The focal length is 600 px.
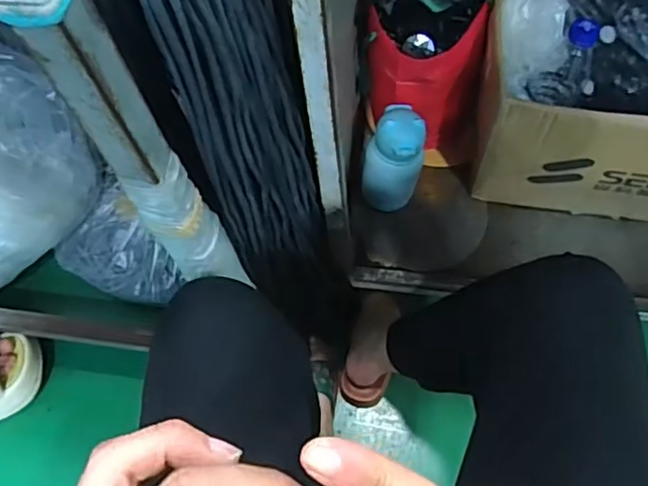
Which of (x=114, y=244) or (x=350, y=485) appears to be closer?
(x=350, y=485)

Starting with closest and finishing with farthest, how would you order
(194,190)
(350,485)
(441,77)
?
1. (350,485)
2. (194,190)
3. (441,77)

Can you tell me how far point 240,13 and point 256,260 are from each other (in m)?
0.29

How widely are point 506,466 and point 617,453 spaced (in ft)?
0.28

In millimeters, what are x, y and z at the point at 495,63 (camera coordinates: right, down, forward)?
(208, -218, 722)

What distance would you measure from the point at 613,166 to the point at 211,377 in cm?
57.9

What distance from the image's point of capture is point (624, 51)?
0.67 metres

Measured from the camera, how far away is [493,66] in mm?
732

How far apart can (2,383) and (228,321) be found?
1.949ft

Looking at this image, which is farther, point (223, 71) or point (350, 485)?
point (223, 71)

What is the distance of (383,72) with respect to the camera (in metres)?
0.79

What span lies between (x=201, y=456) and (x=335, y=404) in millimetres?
745

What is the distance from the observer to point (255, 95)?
1.494 feet

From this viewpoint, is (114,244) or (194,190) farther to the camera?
(114,244)

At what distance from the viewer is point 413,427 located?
35.16 inches

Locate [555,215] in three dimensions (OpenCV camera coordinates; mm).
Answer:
(363, -43, 931)

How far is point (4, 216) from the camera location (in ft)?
2.69

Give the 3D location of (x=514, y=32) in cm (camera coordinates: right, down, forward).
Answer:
(24.0, -26.5, 75.0)

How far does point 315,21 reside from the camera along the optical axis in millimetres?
428

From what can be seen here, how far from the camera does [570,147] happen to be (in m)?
0.74

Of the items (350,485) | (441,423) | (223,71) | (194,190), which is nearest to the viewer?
(350,485)

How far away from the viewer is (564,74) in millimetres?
721

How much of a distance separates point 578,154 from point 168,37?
57.9 centimetres
